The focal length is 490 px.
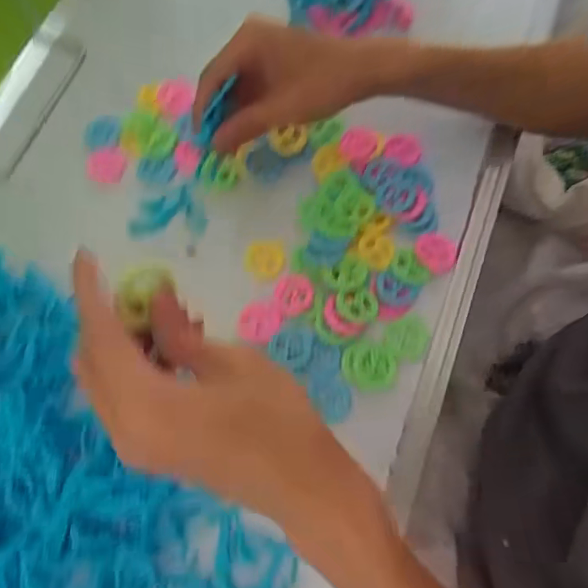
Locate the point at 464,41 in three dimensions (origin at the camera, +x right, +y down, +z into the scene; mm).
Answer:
(185, -274, 530)

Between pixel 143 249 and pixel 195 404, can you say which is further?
pixel 143 249

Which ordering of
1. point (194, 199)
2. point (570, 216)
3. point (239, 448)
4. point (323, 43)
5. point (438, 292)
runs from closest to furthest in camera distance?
point (239, 448) → point (323, 43) → point (438, 292) → point (194, 199) → point (570, 216)

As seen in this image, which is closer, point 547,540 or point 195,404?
point 195,404

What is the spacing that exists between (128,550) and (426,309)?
0.242 metres

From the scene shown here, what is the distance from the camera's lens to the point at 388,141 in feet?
1.256

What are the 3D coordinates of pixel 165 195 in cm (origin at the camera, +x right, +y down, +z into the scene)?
(-10.1, -7.8, 38.7)

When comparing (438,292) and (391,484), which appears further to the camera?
(438,292)

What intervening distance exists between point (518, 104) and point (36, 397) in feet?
1.310

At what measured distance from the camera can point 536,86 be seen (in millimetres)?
366

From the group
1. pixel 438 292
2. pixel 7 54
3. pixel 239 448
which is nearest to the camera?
pixel 239 448

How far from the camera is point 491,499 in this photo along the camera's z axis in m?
0.400

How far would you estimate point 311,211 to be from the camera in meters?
0.369

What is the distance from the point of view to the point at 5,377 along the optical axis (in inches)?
12.47

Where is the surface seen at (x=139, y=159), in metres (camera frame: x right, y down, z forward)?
(-0.124, -0.108, 0.391)

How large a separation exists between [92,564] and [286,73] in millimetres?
312

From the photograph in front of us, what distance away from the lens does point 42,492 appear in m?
0.280

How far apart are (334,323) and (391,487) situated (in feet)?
0.363

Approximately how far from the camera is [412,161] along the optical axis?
15.12 inches

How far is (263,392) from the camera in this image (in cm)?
20.3

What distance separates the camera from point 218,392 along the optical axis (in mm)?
198

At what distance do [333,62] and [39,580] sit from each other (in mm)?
346

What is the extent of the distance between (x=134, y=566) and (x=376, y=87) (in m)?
0.337
